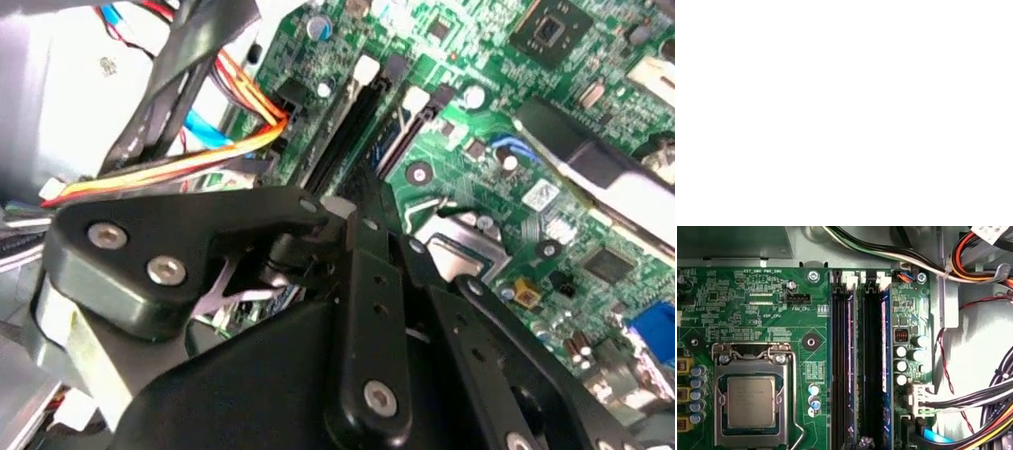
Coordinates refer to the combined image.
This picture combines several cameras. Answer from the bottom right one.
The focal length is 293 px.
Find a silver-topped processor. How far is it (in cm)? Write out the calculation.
Location: (751, 401)
Edge pixels: (750, 375), (750, 428)
Apparent size = 428 − 375 = 53 px
Real size ≈ 3.3 cm
Depth = focal length × real size ÷ apparent size = 293 × 3.3 ÷ 53 = 18.2 cm
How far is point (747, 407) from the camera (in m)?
0.182
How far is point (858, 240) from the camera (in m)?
0.189
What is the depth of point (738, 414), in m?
0.181
